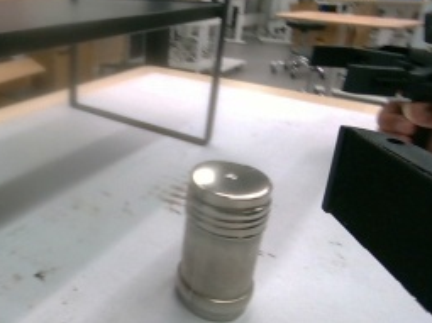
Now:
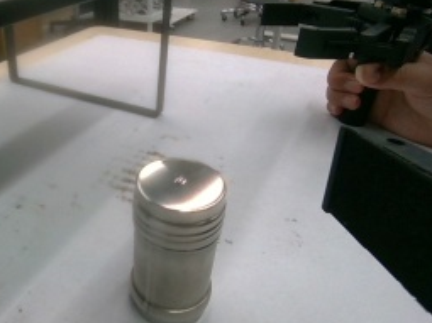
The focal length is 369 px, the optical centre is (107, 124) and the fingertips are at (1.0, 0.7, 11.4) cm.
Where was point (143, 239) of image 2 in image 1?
[194, 226]
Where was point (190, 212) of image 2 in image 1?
[239, 199]
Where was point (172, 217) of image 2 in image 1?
[222, 203]
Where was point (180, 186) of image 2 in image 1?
[230, 181]
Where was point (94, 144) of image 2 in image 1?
[145, 163]
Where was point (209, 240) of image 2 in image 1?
[254, 231]
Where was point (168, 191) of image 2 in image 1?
[219, 183]
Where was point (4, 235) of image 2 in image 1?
[62, 229]
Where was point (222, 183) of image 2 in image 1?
[269, 181]
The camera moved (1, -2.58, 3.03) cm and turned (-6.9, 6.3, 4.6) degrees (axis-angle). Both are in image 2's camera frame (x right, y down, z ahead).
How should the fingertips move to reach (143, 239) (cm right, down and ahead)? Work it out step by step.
Same point in image 1: (194, 226)
Lens distortion: small
Corrected for the turn = (194, 226) rotated by (6.9, -6.3, -4.6) degrees = (156, 173)
Shift in y = 173 - 239 = -66 px
Pixels from centre = 173 - 124 = 49 px
Depth = (focal length × move down - pixels from centre × move ahead) / shift = (369 × (-2.58) - 49 × 3.03) / (-66) = (-952.02 - 148.47) / (-66) = -1100.49 / (-66) = 16.7 cm
Right of the camera = (x - centre x) × depth / focal length = (143 - 107) × 16.7 / 369 = 1.6 cm
Down from the camera = (y - centre y) × depth / focal length = (239 - 124) × 16.7 / 369 = 5.2 cm
Offset = (right, down, depth) - fingertips = (1.6, 5.2, 16.7) - (1.0, 0.7, 11.4) = (0.6, 4.5, 5.3) cm
Between the fingers? no
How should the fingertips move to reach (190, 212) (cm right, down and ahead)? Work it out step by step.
Same point in image 1: (239, 199)
Lens distortion: small
Corrected for the turn = (239, 199) rotated by (6.9, -6.3, -4.6) degrees = (197, 143)
Shift in y = 143 - 212 = -69 px
Pixels from centre = 143 - 124 = 19 px
Depth = (focal length × move down - pixels from centre × move ahead) / shift = (369 × (-2.58) - 19 × 3.03) / (-69) = (-952.02 - 57.57) / (-69) = -1009.59 / (-69) = 14.6 cm
Right of the camera = (x - centre x) × depth / focal length = (190 - 107) × 14.6 / 369 = 3.3 cm
Down from the camera = (y - centre y) × depth / focal length = (212 - 124) × 14.6 / 369 = 3.5 cm
Offset = (right, down, depth) - fingertips = (3.3, 3.5, 14.6) - (1.0, 0.7, 11.4) = (2.3, 2.8, 3.2) cm
Between the fingers? no
